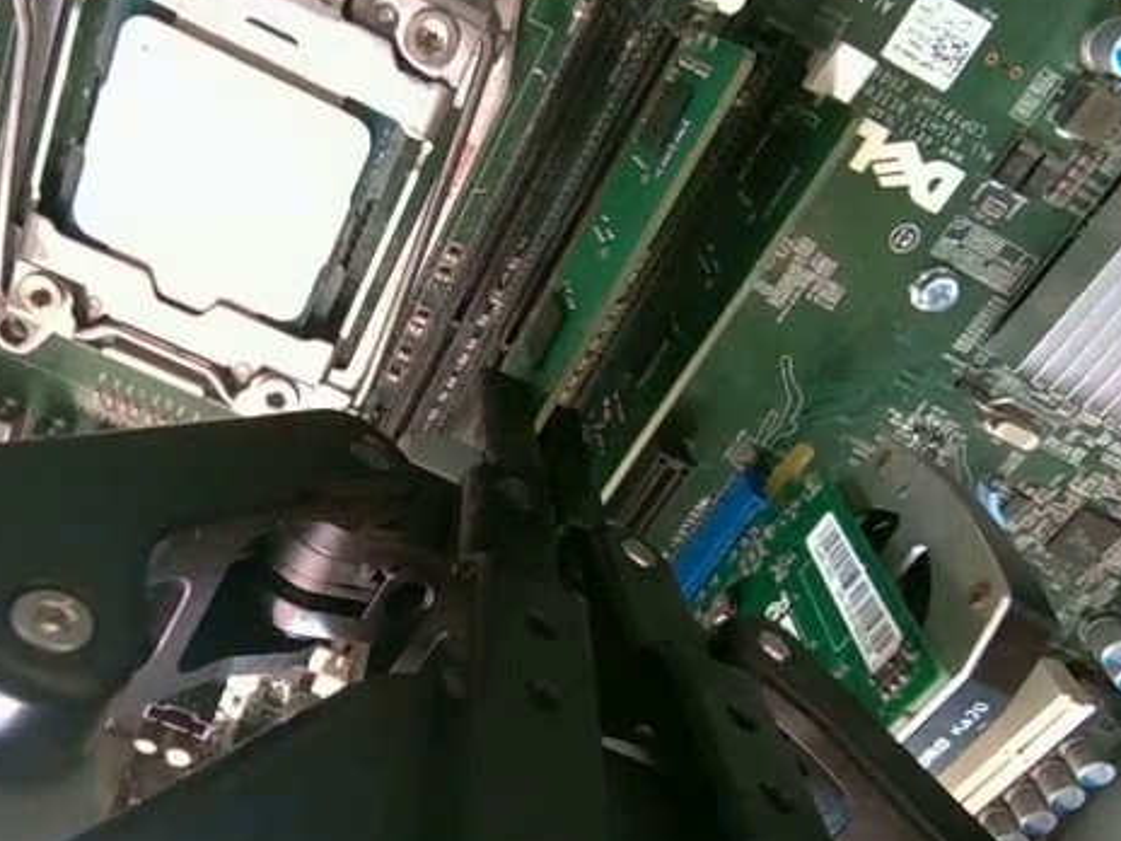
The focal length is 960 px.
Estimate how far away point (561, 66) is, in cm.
15.4
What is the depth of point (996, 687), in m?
0.127
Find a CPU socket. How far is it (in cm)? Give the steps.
Pixel: (250, 109)
Endpoints: (0, 122), (464, 189)
Apparent size = sqrt((464 - 0)**2 + (189 - 122)**2) = 469 px
Real size ~ 7.9 cm
Distance from the camera = focal length * real size / apparent size = 960 * 7.9 / 469 = 16.2 cm
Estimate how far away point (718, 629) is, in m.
0.125
